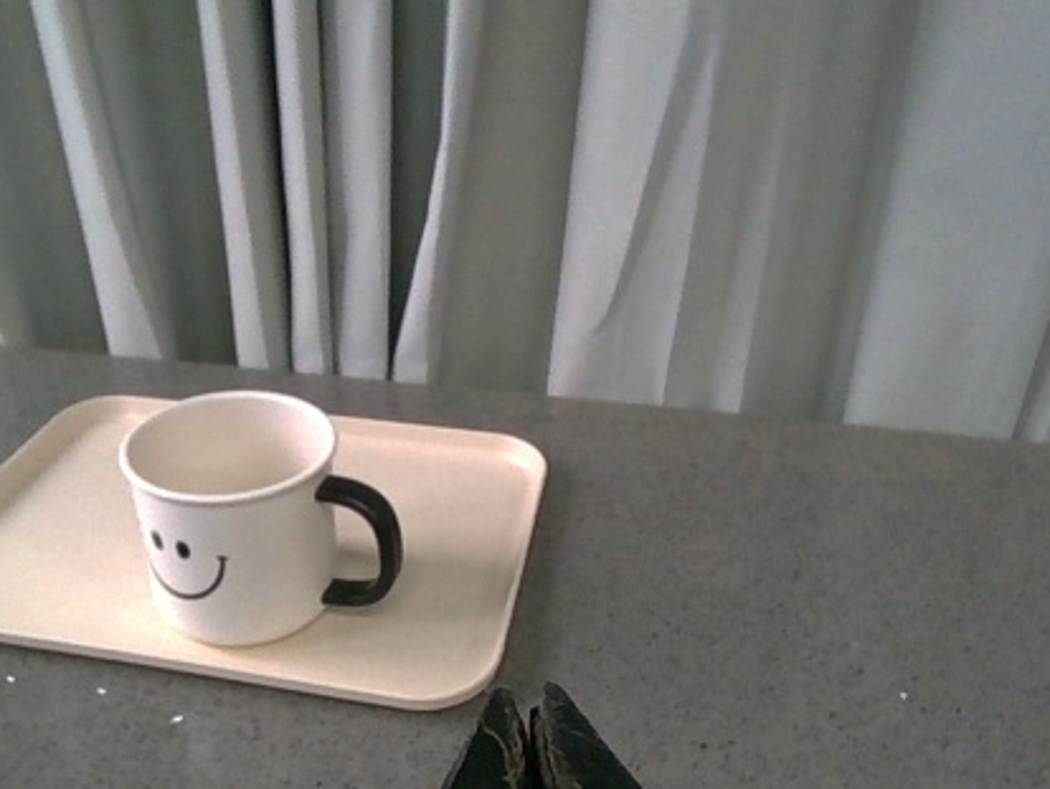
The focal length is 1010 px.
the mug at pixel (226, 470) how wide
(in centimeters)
10.1 cm.
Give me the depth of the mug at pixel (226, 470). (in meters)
0.496 m.
